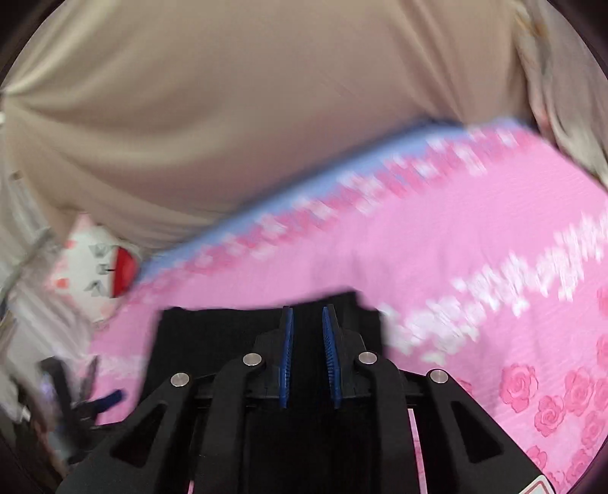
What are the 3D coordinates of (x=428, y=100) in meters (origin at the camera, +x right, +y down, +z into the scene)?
(0.239, -0.295, 0.332)

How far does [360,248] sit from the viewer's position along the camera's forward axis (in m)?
0.283

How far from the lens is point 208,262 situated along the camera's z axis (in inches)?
19.24

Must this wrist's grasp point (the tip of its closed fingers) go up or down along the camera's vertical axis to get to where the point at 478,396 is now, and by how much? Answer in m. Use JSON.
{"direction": "down", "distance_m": 0.062}

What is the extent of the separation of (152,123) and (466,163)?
0.566m

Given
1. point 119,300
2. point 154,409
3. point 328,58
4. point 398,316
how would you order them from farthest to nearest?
1. point 119,300
2. point 328,58
3. point 398,316
4. point 154,409

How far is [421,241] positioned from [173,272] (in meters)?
0.593

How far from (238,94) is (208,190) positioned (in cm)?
23.4

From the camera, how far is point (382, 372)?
0.069m

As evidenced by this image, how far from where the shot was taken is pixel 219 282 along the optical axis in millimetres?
401

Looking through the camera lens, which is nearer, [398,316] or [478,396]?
[478,396]

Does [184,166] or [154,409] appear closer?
[154,409]

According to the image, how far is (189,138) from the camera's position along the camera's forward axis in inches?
14.35

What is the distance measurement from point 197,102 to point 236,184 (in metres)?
0.198

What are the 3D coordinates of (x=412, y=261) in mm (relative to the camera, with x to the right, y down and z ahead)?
(113, 7, 227)

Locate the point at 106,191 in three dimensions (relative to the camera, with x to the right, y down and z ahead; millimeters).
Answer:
(-569, -181, 481)

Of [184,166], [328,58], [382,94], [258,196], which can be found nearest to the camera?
[328,58]

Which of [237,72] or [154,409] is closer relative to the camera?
[154,409]

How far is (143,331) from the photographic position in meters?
0.423

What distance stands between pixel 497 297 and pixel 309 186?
41.2 cm

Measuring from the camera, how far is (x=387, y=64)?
28.0 cm

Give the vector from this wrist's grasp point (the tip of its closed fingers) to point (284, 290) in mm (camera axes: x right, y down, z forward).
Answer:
(-26, 11, 171)

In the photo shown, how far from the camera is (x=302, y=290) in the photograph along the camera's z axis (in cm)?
28.5

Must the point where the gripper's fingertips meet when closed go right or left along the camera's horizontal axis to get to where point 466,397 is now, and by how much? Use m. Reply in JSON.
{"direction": "right", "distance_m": 0.049}

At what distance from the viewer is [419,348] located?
0.161 m

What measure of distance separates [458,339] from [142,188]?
2.162ft

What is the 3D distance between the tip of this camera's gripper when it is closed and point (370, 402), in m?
0.073
